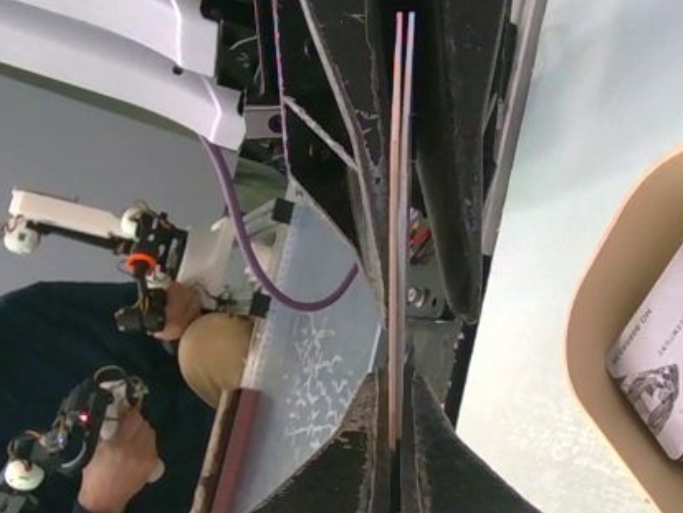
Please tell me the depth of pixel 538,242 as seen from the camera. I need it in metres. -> 0.375 metres
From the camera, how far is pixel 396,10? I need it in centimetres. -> 17.0 centimetres
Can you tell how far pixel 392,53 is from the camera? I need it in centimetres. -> 16.2 centimetres
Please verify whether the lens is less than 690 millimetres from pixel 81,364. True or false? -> False
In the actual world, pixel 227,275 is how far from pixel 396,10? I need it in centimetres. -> 98.3 centimetres
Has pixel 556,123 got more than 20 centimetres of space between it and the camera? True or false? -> True
